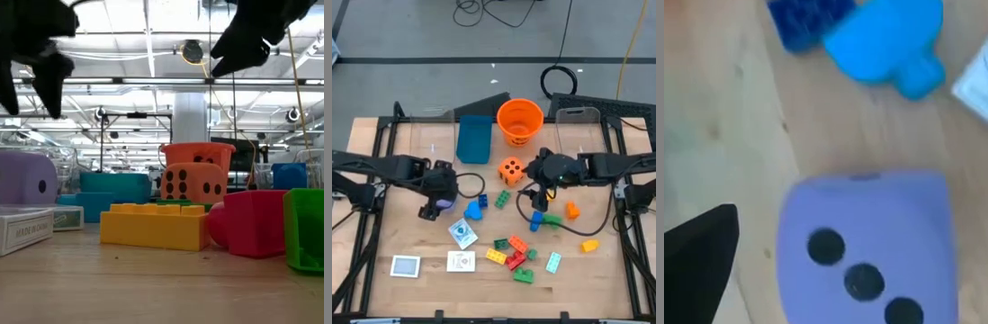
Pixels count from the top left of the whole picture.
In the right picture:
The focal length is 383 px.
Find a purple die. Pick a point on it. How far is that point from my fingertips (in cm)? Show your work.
Where the fingertips would meet: pixel (868, 215), depth ~ 11.0 cm
Purple die: pixel (863, 261), depth ~ 16.0 cm
Ahead = object depth - fingertip depth = 16.0 - 11.0 = 5.0 cm
Right of the fingertips ~ 0.3 cm
Down from the fingertips ~ 2.8 cm
Straight-line distance = sqrt(ahead**2 + right**2 + down**2) = sqrt(5.0**2 + 0.3**2 + 2.8**2) = 5.7 cm
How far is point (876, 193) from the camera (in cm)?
16.2
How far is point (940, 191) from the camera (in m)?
0.16
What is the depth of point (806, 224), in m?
0.17
